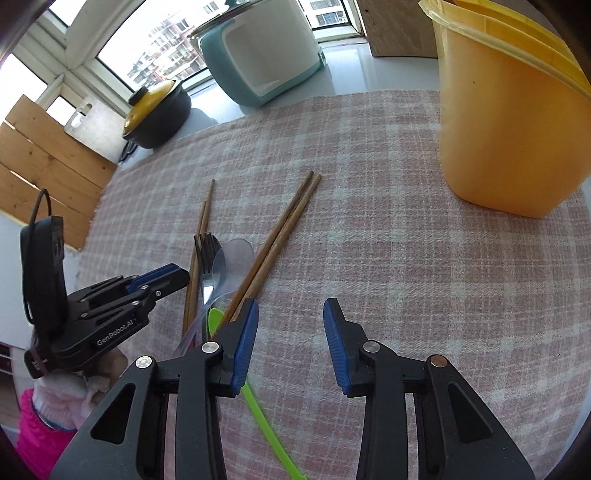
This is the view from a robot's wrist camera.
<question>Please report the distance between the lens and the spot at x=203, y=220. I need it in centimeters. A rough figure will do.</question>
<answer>23 centimeters</answer>
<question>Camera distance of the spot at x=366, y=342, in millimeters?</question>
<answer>78 millimeters</answer>
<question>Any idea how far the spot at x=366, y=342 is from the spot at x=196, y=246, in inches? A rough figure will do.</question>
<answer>7 inches</answer>
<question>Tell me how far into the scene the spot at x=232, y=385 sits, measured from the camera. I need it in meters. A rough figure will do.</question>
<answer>0.06 meters</answer>
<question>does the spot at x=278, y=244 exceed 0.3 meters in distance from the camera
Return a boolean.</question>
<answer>false</answer>
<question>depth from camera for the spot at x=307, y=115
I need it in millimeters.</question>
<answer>235 millimeters</answer>
